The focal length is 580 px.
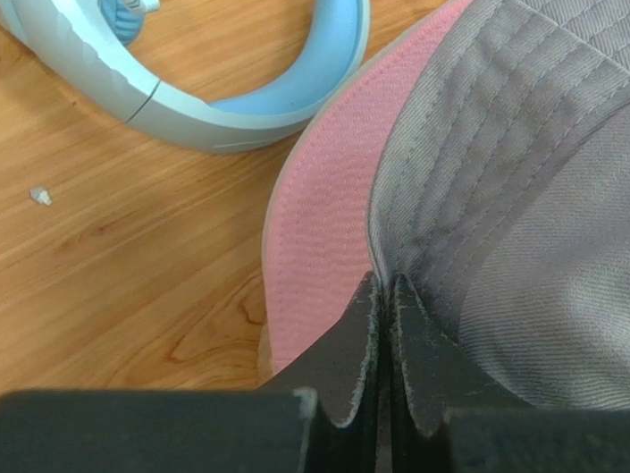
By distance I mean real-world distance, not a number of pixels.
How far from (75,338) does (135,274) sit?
0.037 metres

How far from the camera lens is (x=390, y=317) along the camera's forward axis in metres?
0.118

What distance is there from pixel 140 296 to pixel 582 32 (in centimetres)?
22.4

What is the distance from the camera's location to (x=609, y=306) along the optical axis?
103mm

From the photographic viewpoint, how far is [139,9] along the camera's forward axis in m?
0.221

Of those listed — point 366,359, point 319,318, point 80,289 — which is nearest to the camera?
point 366,359

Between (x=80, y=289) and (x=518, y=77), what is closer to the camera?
(x=518, y=77)

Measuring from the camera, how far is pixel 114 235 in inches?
11.23

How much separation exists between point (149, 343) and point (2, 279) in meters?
0.066

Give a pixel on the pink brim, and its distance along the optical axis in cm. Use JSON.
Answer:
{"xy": [327, 224], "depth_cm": 15.7}

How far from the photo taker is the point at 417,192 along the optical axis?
5.43 inches

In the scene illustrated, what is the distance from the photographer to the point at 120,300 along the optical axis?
0.913 ft

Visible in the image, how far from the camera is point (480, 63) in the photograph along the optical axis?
0.432 ft

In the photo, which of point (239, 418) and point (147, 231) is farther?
point (147, 231)

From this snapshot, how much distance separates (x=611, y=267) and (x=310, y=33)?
264mm

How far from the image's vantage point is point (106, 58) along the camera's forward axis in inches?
9.45

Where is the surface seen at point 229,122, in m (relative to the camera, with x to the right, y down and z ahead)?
(-0.038, -0.052, 0.266)

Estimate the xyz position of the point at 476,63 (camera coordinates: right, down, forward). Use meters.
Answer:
(0.038, -0.041, 0.132)
